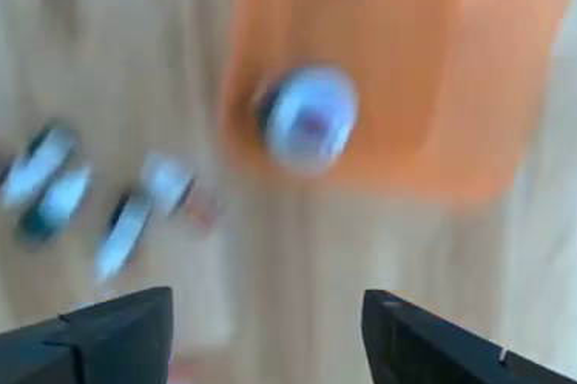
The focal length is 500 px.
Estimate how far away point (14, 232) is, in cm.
25.6
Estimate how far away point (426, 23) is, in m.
0.247
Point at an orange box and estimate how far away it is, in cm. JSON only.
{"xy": [403, 53], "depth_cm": 24.9}
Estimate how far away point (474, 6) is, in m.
0.247
